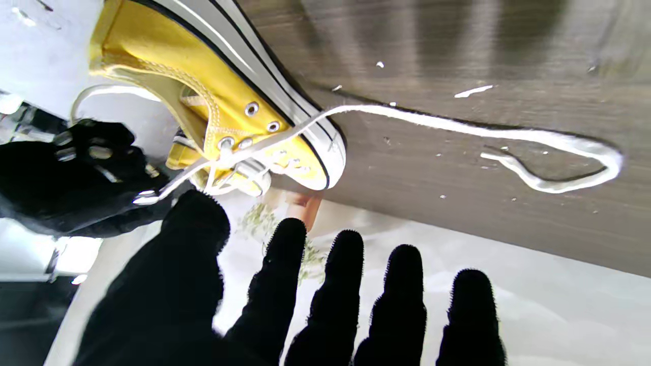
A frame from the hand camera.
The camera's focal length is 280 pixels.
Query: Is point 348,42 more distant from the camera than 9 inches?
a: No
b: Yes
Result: a
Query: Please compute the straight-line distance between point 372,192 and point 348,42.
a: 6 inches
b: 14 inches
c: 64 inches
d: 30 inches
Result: b
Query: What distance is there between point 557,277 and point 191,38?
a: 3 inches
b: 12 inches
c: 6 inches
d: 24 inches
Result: d
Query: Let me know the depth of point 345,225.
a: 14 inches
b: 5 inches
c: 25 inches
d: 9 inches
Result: c
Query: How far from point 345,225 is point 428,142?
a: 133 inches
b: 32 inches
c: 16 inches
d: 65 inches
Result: c
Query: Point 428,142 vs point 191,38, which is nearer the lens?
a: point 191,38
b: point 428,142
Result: a
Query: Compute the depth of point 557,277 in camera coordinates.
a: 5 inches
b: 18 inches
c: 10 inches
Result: b
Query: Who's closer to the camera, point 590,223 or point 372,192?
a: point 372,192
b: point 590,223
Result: b
